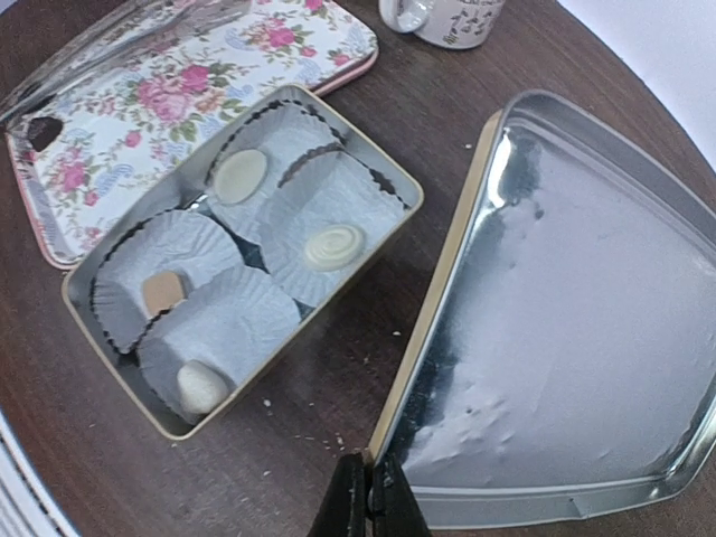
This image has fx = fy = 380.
From the camera's point of view, is the spot at (225, 203) more than 0.3 m away? Write 1 for yes and 0 for no.
0
Estimate how far from the lens the spot at (88, 22) is. (Unit: metres)
0.272
From the spot at (349, 482), how far is the spot at (208, 125) (metres)?
0.253
